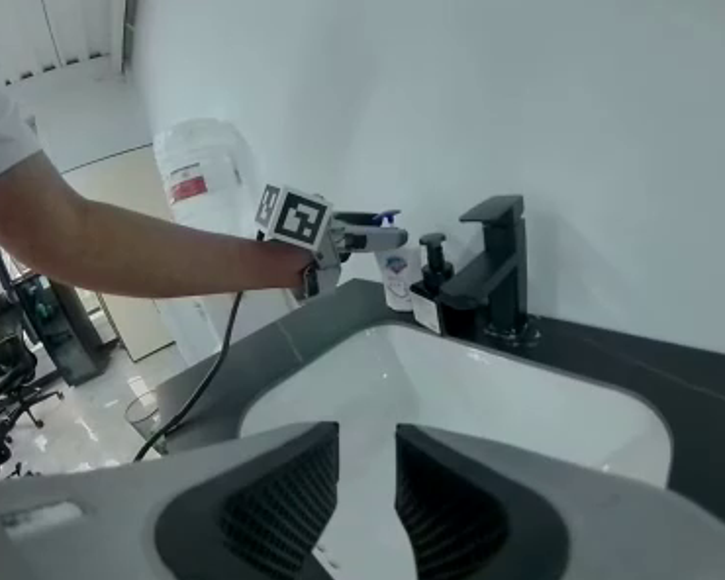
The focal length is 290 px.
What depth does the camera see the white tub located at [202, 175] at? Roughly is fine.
85 centimetres
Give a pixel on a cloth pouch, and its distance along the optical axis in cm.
I can't spot any cloth pouch.
